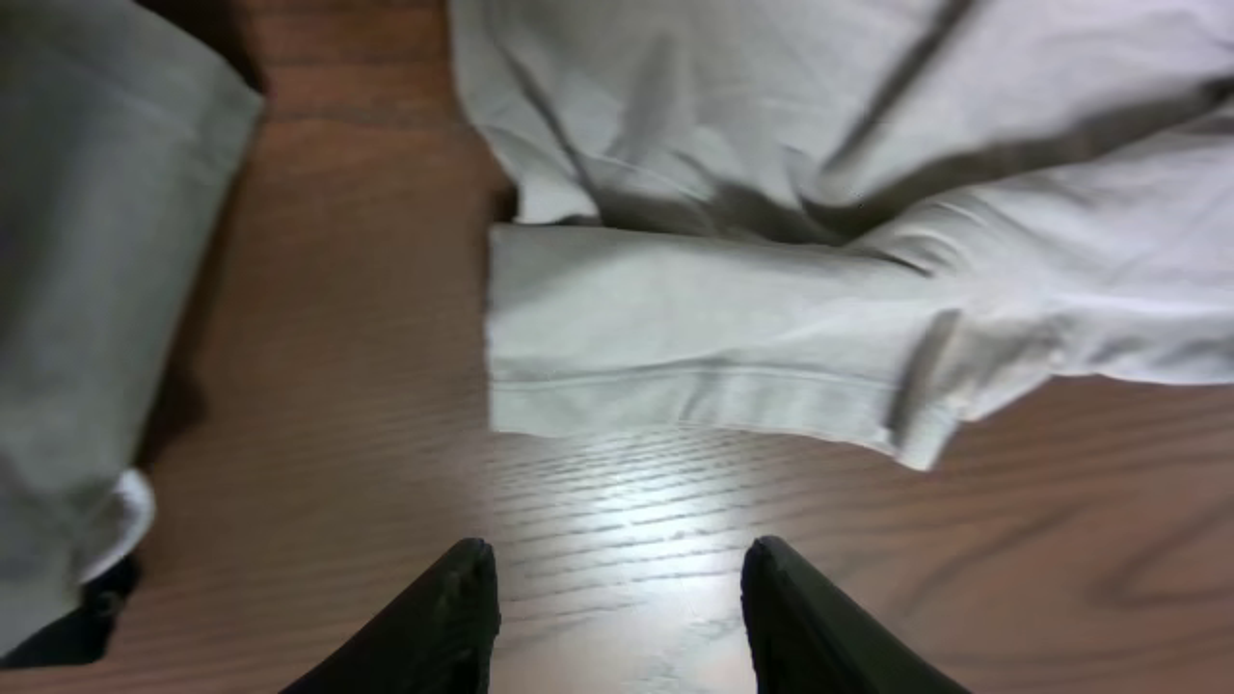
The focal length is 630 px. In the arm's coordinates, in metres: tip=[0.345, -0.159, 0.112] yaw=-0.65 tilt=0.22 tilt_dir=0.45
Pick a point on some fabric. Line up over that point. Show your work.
Fabric: at (130, 108)
Where the gripper would land: (584, 356)
Offset right in the image ≈ -0.109 m
Offset up in the image ≈ 0.073 m
Image right, in the arm's axes = (cos(yaw), sin(yaw)) = (cos(-0.65), sin(-0.65)) = (0.796, -0.605)
Image up, in the arm's axes = (-sin(yaw), cos(yaw)) = (0.605, 0.796)
Move = offset right × image right + offset up × image up = -0.109 × (0.796, -0.605) + 0.073 × (0.605, 0.796) = (-0.043, 0.124) m
New position = tip + move = (0.345, -0.159) + (-0.043, 0.124) = (0.302, -0.035) m
Distance to move = √((-0.043)² + 0.124²) = 0.131 m
Already lined up (within 0.02 m)? 0.131 ≥ 0.02, so no
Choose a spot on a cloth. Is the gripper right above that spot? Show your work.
Cloth: at (922, 170)
Where the gripper would land: (584, 356)
Offset right in the image ≈ 0.111 m
Offset up in the image ≈ 0.061 m
Image right, in the arm's axes = (cos(yaw), sin(yaw)) = (cos(-0.65), sin(-0.65)) = (0.796, -0.605)
Image up, in the arm's axes = (-sin(yaw), cos(yaw)) = (0.605, 0.796)
Move = offset right × image right + offset up × image up = 0.111 × (0.796, -0.605) + 0.061 × (0.605, 0.796) = (0.125, -0.019) m
New position = tip + move = (0.345, -0.159) + (0.125, -0.019) = (0.470, -0.178) m
Distance to move = √(0.125² + (-0.019)²) = 0.126 m
Lined up (within 0.02 m)? 0.126 ≥ 0.02, so no
